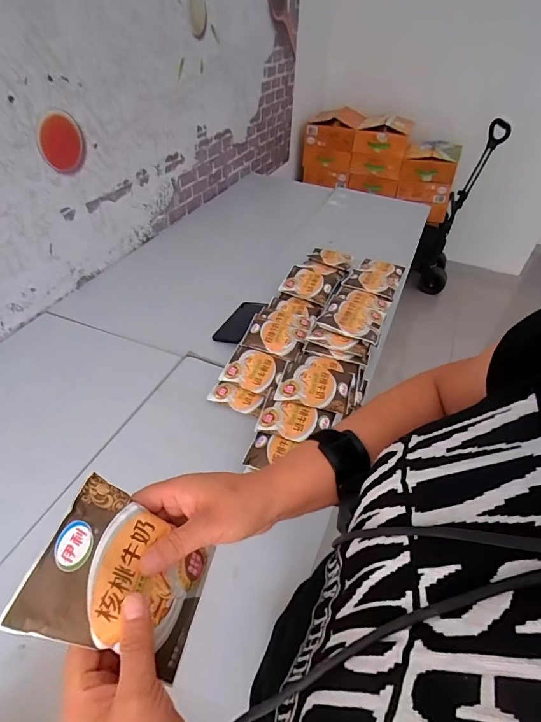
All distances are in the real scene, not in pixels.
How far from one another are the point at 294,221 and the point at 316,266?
0.567 meters

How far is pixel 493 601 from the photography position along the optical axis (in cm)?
17.3

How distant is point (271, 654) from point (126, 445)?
0.427 m

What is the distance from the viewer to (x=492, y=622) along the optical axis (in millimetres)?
168

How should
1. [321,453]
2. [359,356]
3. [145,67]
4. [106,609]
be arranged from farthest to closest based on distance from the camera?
[145,67] > [359,356] > [321,453] > [106,609]

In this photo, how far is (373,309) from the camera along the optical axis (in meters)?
0.901

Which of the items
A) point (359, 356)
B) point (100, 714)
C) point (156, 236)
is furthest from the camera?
point (156, 236)

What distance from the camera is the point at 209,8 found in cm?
138.5

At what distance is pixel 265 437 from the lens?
2.189ft

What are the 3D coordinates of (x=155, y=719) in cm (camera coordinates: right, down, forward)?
(-6.4, 20.1, 21.6)

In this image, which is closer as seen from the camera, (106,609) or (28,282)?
(106,609)

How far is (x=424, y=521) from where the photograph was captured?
219 millimetres

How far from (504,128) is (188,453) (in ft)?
6.492

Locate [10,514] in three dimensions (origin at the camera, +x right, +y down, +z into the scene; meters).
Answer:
(-0.677, 0.400, 1.003)

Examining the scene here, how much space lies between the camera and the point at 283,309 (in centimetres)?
93.2

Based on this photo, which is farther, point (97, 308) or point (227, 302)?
point (227, 302)

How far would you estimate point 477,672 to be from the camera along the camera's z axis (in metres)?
0.157

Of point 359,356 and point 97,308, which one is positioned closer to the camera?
point 359,356

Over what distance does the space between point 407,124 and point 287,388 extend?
1.846m

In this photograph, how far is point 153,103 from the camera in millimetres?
1093

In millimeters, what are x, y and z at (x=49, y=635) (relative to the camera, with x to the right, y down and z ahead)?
(-137, 169, 238)

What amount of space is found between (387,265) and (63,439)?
3.451 ft

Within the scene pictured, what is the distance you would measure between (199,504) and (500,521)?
0.209m
